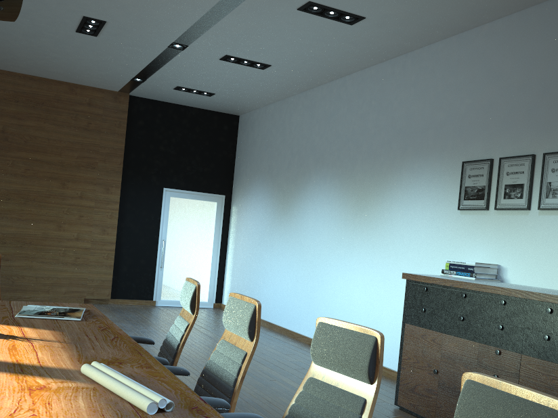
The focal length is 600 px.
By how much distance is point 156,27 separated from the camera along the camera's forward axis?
696 centimetres

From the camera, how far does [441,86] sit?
255 inches

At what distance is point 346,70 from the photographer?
7.99m

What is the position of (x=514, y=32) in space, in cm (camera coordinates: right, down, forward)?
(216, -161, 565)

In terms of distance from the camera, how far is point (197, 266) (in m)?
11.2

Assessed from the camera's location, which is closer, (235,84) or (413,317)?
(413,317)

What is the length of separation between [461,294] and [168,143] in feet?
24.0

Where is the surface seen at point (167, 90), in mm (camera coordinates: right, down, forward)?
(-1855, -1961, 10075)

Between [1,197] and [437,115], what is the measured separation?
6953 millimetres

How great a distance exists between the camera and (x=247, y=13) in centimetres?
630

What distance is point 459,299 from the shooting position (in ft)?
15.9

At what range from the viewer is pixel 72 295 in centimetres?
1008

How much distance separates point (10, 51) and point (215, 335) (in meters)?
4.94

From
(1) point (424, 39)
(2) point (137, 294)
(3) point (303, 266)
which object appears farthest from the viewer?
(2) point (137, 294)

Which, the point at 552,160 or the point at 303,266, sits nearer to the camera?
the point at 552,160

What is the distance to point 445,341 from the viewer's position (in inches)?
194

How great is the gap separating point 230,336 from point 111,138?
26.0 feet

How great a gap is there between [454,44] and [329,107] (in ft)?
8.08

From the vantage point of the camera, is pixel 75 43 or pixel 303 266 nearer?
pixel 75 43

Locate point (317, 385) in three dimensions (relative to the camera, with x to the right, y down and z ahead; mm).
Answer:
(159, 731, 2453)

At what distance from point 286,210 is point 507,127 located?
4360 mm

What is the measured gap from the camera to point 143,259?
35.2 ft

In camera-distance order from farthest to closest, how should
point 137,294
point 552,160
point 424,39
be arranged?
point 137,294 → point 424,39 → point 552,160
